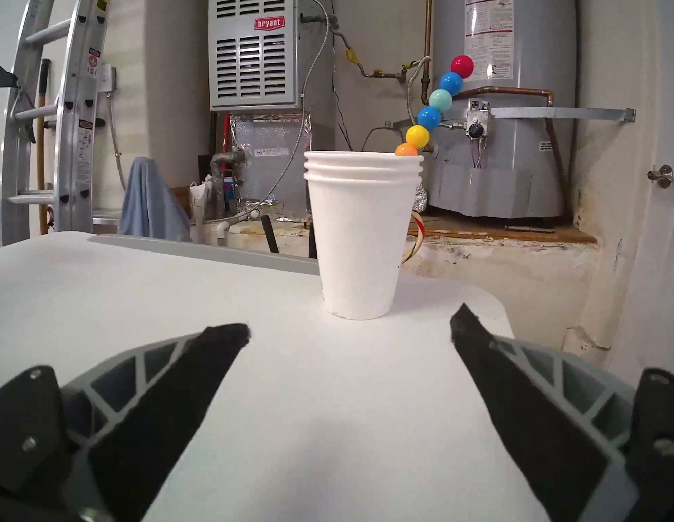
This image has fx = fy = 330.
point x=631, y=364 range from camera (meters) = 0.93
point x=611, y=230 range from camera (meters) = 1.05
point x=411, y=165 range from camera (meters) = 0.22
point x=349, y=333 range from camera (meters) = 0.24
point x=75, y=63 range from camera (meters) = 0.90
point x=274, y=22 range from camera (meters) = 1.07
